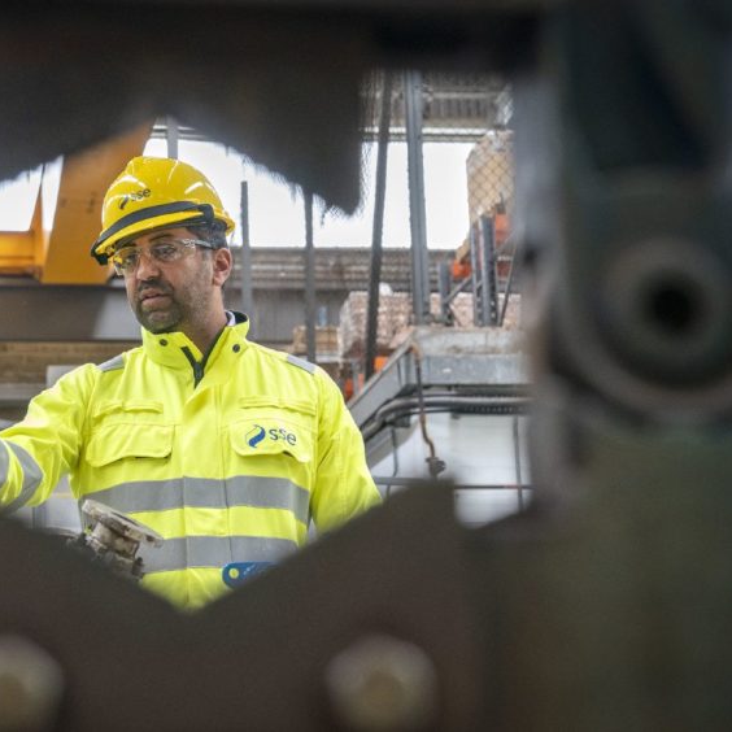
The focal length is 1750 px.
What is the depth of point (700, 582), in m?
1.475
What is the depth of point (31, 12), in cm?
150.2
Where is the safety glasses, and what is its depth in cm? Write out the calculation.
Position in the image: (155, 253)
Edges: (109, 261), (213, 245)
Span in the image = √((213 − 109)² + (261 − 245)²) = 105 px
True span ≈ 20.5 cm
Distance = focal length × true span ÷ span in the image = 1750 × 20.5 ÷ 105 = 341.7 cm
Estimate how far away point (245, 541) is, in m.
3.067
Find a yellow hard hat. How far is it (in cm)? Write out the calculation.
Position in the image: (156, 201)
Edges: (101, 218), (212, 186)
Span in the image = √((212 − 101)² + (218 − 186)²) = 116 px
True span ≈ 22.2 cm
Distance = focal length × true span ÷ span in the image = 1750 × 22.2 ÷ 116 = 334.9 cm
